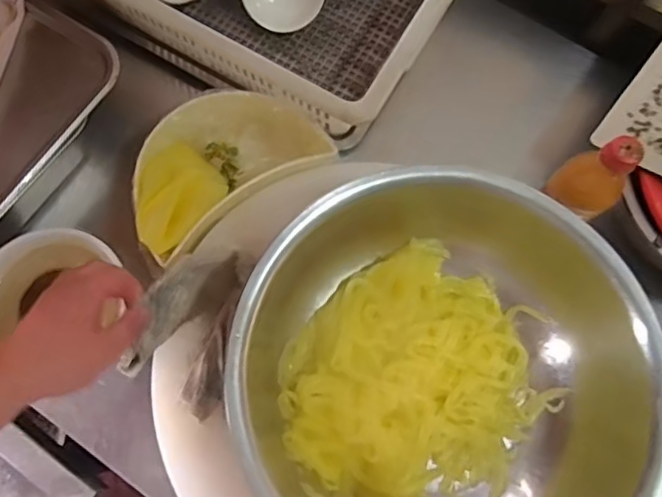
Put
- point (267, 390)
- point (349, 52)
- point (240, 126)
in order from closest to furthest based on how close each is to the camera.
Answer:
point (267, 390)
point (240, 126)
point (349, 52)

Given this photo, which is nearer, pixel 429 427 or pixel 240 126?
pixel 429 427

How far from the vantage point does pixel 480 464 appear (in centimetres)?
62.1

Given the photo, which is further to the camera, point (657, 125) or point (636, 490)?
point (657, 125)

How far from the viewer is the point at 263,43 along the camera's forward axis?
81.5 centimetres

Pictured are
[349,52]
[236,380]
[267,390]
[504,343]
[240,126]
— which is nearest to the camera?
[236,380]

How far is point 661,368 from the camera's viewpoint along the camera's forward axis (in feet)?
1.762

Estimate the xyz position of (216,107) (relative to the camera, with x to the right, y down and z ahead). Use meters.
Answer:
(-0.142, -0.175, 0.705)

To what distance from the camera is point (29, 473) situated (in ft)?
2.102

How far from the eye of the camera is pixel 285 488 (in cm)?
56.4

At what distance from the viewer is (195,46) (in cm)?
74.5

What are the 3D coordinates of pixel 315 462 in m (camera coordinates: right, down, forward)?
(-0.016, 0.205, 0.580)

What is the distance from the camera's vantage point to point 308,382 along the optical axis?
602mm

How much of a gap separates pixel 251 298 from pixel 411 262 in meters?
0.202

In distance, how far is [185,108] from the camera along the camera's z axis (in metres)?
0.691

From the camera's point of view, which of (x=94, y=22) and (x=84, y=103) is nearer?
(x=84, y=103)

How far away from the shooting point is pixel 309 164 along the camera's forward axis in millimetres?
687

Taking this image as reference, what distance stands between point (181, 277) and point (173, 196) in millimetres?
112

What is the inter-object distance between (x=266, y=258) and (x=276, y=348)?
0.380 ft

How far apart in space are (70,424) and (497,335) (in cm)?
48.1

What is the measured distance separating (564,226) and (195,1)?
571 millimetres

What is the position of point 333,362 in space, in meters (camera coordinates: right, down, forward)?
(0.001, 0.115, 0.602)

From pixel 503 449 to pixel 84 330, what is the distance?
43.1 centimetres
